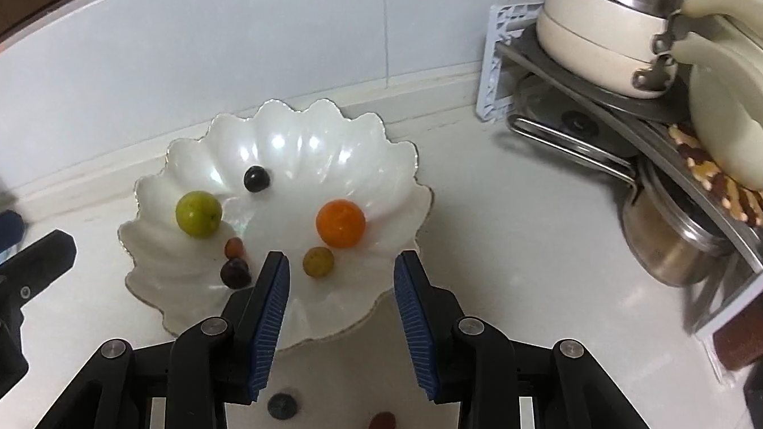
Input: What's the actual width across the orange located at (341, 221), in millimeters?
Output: 44 millimeters
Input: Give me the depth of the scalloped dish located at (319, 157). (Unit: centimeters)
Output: 38.8 centimeters
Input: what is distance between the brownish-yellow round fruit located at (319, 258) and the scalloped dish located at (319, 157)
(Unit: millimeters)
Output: 134 millimeters
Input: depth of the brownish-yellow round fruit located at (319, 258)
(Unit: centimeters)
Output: 28.8 centimeters
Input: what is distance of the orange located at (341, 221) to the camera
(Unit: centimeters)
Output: 30.2 centimeters
